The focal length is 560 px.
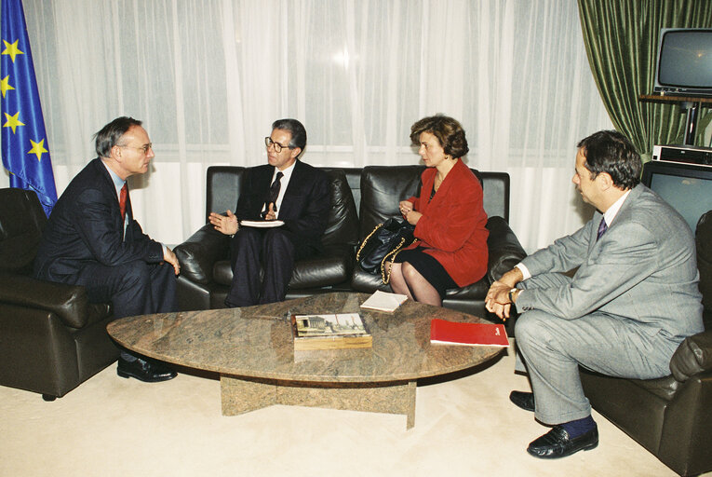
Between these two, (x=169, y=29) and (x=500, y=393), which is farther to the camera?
(x=169, y=29)

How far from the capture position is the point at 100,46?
4.09 meters

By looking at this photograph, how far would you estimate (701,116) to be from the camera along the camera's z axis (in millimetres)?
3924

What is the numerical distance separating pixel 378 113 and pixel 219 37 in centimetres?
127

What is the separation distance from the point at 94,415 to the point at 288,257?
47.1 inches

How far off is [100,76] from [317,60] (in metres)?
1.63

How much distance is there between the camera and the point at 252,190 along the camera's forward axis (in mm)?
3418

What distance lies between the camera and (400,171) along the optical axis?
349 centimetres

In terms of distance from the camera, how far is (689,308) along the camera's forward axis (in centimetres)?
195

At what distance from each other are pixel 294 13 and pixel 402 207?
1.75 meters

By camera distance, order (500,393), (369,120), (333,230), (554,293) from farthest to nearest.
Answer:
(369,120) > (333,230) > (500,393) > (554,293)

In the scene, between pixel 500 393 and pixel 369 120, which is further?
pixel 369 120

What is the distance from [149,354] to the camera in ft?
6.54

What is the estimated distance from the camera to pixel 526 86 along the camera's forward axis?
4062mm

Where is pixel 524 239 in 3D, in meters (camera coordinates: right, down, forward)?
(1.31, 0.01, 4.33)

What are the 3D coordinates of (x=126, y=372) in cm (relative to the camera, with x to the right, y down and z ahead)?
(-108, 63, 263)

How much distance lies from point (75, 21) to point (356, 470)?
3.78 m

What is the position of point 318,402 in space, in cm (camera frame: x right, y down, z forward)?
(-16, 70, 238)

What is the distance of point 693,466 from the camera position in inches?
73.5

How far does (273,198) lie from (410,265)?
1.02 meters

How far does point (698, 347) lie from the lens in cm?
180

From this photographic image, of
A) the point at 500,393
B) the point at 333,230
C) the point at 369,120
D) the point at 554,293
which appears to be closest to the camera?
the point at 554,293

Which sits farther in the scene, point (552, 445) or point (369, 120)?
point (369, 120)
